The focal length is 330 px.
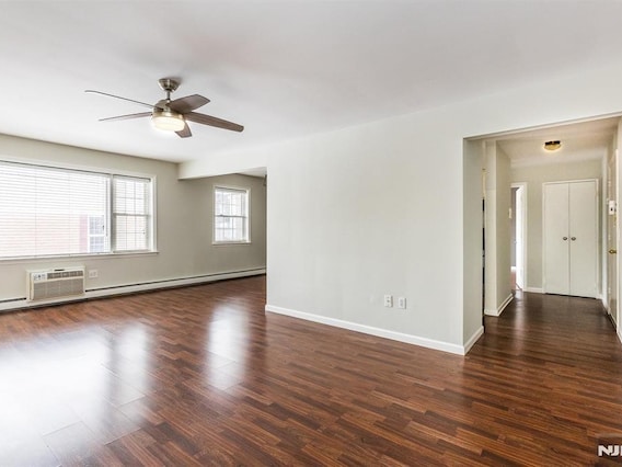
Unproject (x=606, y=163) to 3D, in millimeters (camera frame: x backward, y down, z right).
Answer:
(-5064, -1063, 4519)

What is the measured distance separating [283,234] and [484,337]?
113 inches

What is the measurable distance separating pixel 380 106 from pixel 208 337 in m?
3.17

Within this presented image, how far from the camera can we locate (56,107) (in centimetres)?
361

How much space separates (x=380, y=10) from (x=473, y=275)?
2797 mm

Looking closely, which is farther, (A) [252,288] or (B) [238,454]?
(A) [252,288]

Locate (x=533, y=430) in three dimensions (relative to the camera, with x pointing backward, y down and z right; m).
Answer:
(-2.03, 1.21, 1.37)

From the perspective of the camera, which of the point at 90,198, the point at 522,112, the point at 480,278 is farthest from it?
the point at 90,198

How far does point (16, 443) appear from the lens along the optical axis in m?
1.96

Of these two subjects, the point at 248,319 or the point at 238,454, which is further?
the point at 248,319

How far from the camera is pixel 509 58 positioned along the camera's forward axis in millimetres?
2441

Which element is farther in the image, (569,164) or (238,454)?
(569,164)

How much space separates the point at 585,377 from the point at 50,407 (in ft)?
13.5

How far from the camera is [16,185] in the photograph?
5018 millimetres

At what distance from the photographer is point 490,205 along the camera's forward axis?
4.78 metres

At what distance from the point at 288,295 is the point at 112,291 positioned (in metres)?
3.48

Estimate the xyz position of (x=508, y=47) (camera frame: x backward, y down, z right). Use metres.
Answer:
(-2.30, -1.28, 1.37)

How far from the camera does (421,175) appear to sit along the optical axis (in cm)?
355

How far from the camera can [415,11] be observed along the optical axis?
1918mm

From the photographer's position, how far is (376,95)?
3190 mm

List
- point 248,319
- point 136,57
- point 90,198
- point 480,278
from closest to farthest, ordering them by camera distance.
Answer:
point 136,57, point 480,278, point 248,319, point 90,198

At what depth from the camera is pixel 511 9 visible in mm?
1889

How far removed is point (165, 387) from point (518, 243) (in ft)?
23.2
